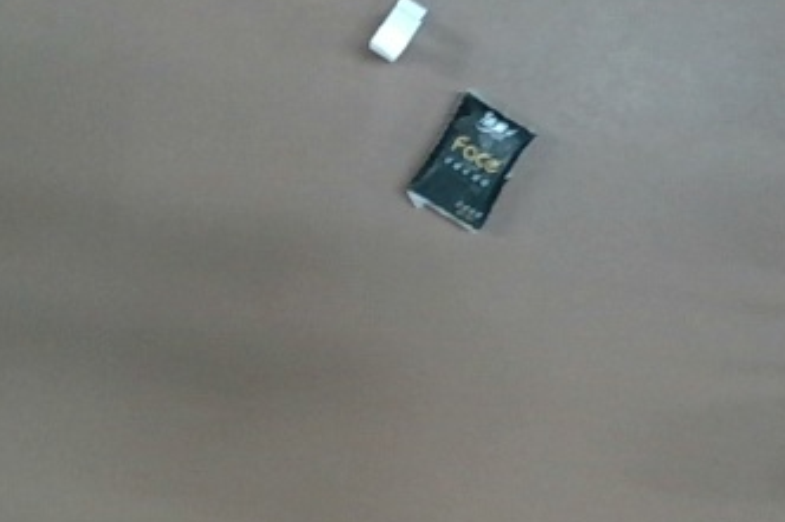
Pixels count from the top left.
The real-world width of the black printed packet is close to 0.049 m.
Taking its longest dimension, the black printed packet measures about 0.075 m.
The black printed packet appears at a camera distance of 0.578 m.
